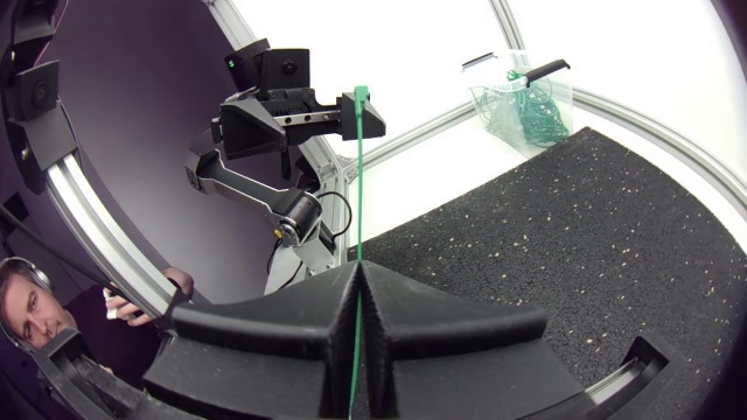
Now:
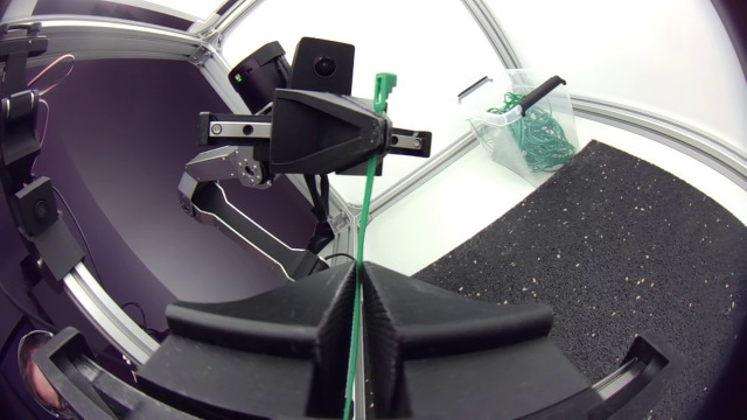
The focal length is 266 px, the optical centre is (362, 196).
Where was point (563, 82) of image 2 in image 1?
[567, 66]
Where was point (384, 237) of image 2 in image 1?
[374, 187]
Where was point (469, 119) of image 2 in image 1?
[471, 88]
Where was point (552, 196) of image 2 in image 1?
[544, 167]
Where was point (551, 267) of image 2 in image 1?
[542, 227]
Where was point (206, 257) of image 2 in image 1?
[182, 203]
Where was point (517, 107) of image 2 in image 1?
[523, 78]
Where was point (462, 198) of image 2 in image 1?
[454, 161]
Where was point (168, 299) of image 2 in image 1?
[141, 244]
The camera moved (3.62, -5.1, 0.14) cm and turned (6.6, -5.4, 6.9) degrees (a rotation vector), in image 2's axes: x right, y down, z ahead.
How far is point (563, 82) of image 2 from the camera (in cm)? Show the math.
Same point in image 1: (567, 66)
Lens distortion: too large to triangulate
Depth by eye: about 31.9 cm
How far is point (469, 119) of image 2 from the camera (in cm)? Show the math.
Same point in image 1: (471, 88)
Lens distortion: too large to triangulate
Depth by eye: about 56.6 cm
